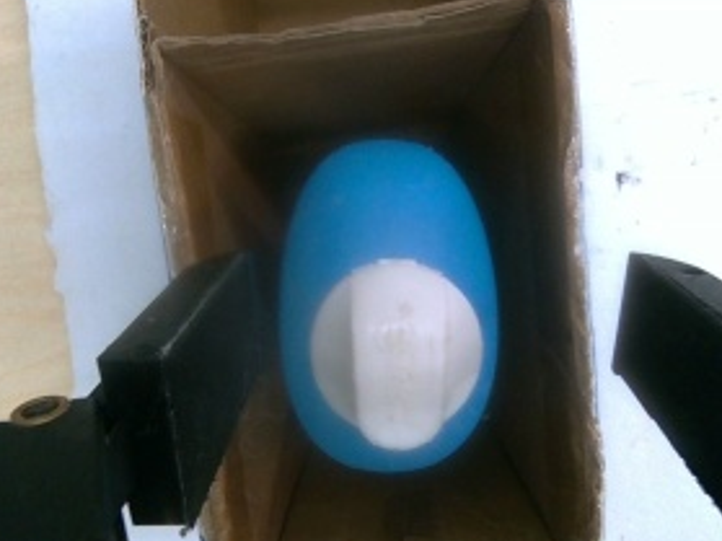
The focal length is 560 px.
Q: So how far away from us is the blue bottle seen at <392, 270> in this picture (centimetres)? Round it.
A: 10 centimetres.
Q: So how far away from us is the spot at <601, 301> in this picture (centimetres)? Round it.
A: 29 centimetres.
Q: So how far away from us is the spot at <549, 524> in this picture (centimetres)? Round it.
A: 17 centimetres.
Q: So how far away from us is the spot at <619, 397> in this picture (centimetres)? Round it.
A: 30 centimetres.
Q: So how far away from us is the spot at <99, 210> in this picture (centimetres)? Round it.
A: 31 centimetres.
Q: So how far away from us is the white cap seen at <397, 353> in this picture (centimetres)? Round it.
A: 10 centimetres.
